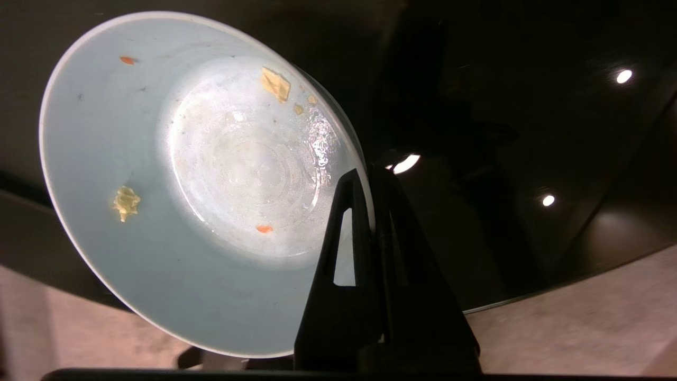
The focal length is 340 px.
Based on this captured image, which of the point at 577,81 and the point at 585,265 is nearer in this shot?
the point at 577,81

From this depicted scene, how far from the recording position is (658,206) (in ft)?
0.54

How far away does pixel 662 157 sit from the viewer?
15.7cm

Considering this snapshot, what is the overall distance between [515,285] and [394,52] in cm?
14.8

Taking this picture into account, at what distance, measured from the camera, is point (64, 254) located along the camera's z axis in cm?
26.6

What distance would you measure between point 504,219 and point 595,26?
0.323 feet

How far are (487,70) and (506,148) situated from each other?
0.133ft

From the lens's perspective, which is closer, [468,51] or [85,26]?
[468,51]

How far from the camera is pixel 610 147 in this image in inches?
6.32

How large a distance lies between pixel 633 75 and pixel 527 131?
0.05 m

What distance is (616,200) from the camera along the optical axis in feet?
0.55

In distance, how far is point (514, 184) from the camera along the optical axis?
179 mm

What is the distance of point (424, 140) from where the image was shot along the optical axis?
183 mm

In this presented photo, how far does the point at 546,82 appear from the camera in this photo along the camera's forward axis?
15.8cm

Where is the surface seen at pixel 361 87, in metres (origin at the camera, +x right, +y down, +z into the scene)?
(0.011, -0.056, 0.180)

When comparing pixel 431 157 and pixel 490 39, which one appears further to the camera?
pixel 431 157

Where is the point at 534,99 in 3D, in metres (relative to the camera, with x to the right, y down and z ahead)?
(0.093, -0.044, 0.162)

